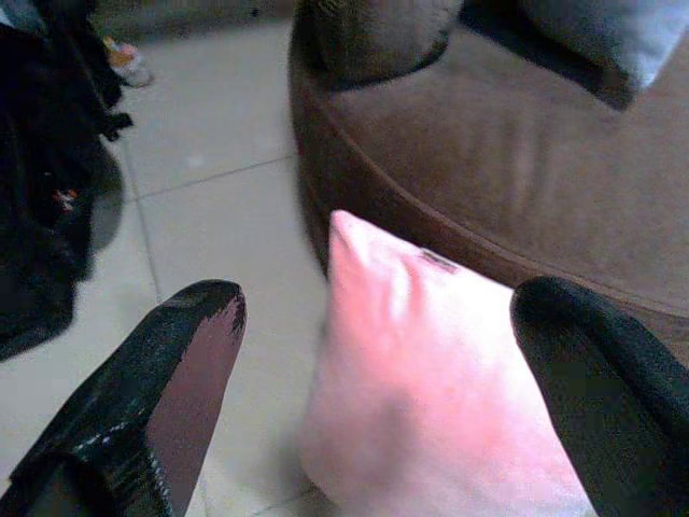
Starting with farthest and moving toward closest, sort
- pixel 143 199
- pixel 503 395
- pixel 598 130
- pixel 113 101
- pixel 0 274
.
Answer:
pixel 113 101 → pixel 143 199 → pixel 0 274 → pixel 598 130 → pixel 503 395

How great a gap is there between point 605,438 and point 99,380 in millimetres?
78

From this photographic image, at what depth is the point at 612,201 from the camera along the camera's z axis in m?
0.311

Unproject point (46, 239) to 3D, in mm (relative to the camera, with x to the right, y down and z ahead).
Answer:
(-409, -24, 592)

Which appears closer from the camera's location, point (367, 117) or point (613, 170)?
point (613, 170)

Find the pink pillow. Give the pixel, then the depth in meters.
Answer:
(431, 389), 0.306 meters

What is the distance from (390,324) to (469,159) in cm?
14.1

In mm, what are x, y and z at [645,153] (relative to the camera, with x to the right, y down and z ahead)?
(217, -76, 320)

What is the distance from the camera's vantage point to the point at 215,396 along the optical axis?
85 millimetres

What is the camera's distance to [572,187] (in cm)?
31.7

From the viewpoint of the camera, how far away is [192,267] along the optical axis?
27.94 inches

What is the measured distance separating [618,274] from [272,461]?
45.2 cm

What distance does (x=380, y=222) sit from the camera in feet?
1.293

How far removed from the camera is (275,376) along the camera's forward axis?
1.998 feet

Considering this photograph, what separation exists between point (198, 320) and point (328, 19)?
1.109 feet

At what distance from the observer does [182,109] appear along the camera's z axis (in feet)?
2.986

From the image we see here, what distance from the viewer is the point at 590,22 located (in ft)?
1.057

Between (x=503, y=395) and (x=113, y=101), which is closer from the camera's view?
(x=503, y=395)
